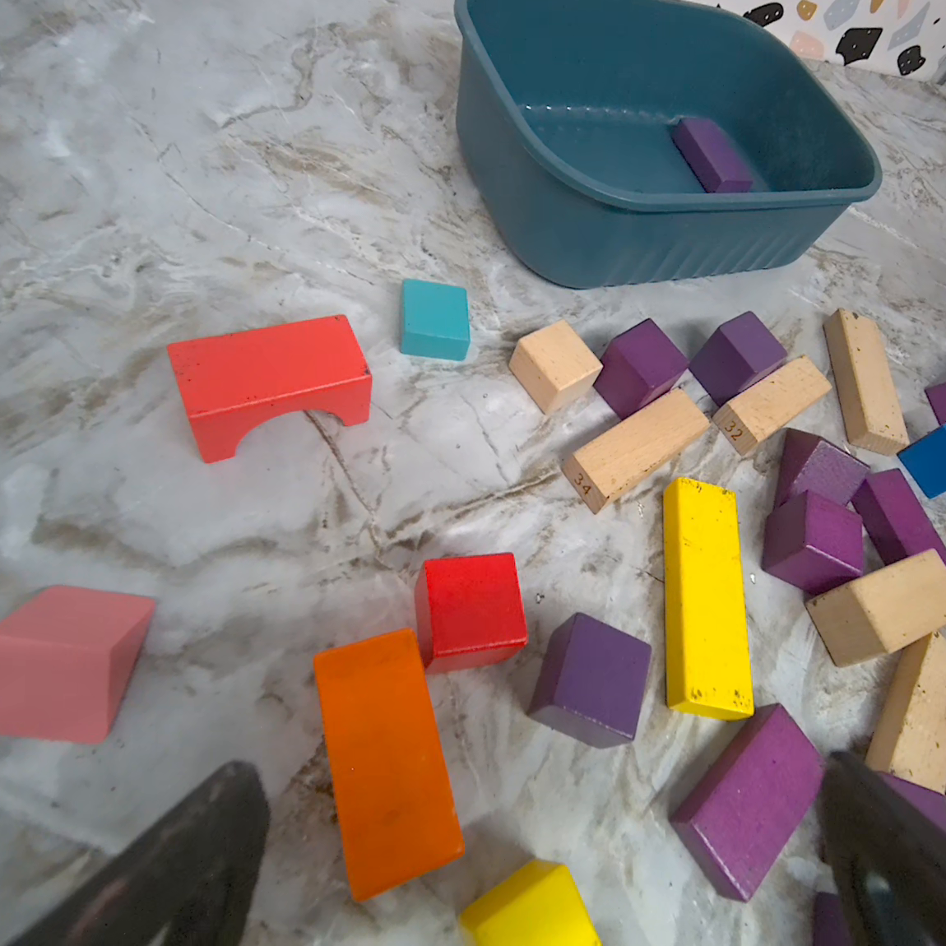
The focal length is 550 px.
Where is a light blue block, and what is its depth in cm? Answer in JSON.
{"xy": [433, 303], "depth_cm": 23.7}
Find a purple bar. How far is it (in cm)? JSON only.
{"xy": [741, 813], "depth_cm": 18.6}
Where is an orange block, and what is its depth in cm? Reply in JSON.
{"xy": [401, 831], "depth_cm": 14.2}
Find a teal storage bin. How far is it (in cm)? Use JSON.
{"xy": [587, 67], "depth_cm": 34.6}
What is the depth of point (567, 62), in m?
0.34
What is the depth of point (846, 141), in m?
0.33
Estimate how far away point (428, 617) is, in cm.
17.4
